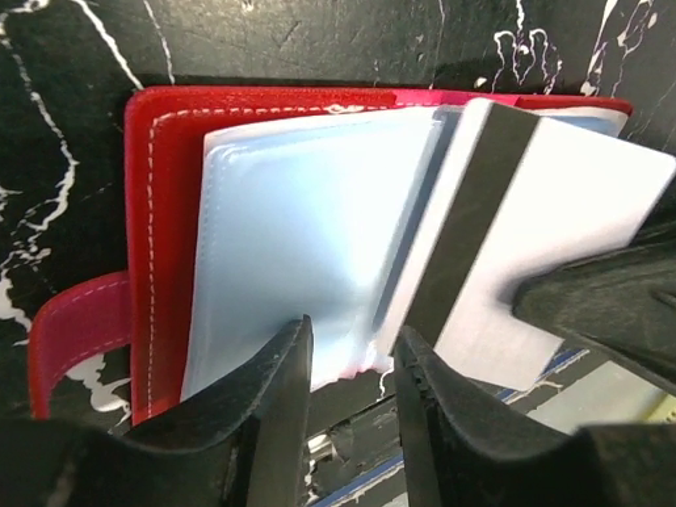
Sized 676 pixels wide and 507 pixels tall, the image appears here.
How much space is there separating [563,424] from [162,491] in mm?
475

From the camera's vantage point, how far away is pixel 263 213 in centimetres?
10.8

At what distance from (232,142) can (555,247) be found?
0.091 metres

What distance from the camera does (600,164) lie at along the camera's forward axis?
123 mm

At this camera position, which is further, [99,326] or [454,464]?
[99,326]

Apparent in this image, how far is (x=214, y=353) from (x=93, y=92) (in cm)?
6.5

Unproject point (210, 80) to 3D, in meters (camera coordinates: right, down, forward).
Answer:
(-0.024, -0.032, 0.097)

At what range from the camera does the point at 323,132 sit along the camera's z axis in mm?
107

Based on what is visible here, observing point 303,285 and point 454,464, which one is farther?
point 303,285

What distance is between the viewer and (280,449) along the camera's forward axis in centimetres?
10.1

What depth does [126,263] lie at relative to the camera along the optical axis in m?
0.111

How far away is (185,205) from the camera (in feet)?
0.336

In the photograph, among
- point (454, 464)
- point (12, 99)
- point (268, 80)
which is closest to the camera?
point (454, 464)

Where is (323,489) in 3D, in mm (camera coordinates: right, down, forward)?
(-7, 117, 252)

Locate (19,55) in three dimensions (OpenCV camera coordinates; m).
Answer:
(-0.048, -0.030, 0.079)

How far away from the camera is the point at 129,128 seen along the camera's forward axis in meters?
0.089

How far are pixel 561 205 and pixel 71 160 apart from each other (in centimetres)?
11.1

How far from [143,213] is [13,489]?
73mm

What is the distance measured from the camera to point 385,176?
4.96 inches

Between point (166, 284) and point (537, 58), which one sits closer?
point (166, 284)

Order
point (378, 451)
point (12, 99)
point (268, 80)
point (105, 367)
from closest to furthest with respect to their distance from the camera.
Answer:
point (12, 99)
point (268, 80)
point (105, 367)
point (378, 451)

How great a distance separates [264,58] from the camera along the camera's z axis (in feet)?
0.328
